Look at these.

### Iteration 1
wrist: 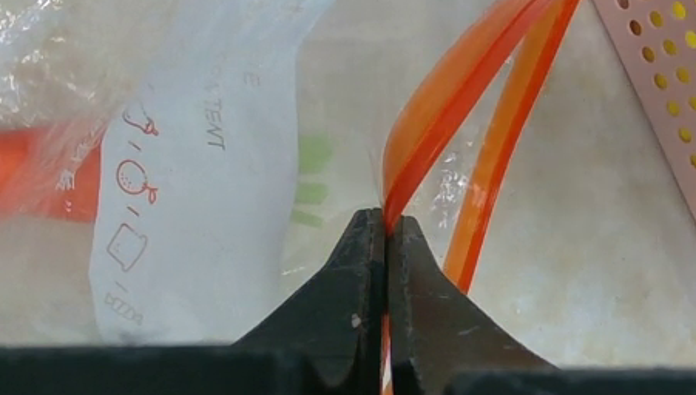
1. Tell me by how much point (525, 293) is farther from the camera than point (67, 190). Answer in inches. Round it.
Roughly 2 inches.
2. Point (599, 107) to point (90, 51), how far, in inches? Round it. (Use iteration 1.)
Roughly 10 inches.
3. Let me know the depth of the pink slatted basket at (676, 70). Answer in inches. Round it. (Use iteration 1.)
Roughly 12 inches.

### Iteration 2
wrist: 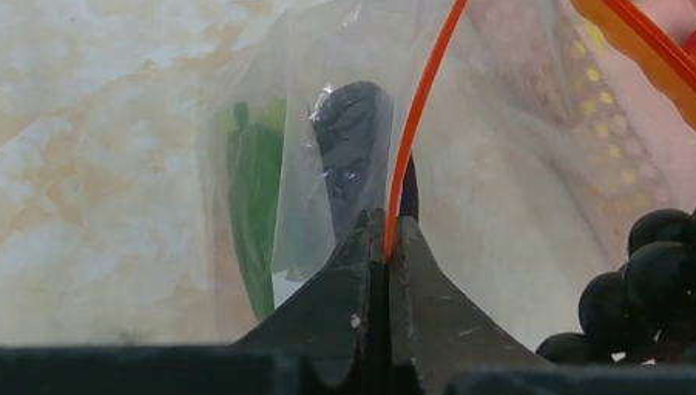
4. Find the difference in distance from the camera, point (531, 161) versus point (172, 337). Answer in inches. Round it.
Roughly 3 inches.
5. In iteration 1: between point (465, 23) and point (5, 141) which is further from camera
Point (465, 23).
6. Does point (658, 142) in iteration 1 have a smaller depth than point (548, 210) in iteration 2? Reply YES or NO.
YES.
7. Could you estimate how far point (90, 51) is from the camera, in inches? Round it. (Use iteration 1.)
Roughly 11 inches.
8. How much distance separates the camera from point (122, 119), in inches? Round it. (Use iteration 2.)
Roughly 13 inches.
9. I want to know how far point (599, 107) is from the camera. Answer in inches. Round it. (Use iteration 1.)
Roughly 13 inches.
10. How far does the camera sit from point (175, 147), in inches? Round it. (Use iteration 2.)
Roughly 13 inches.
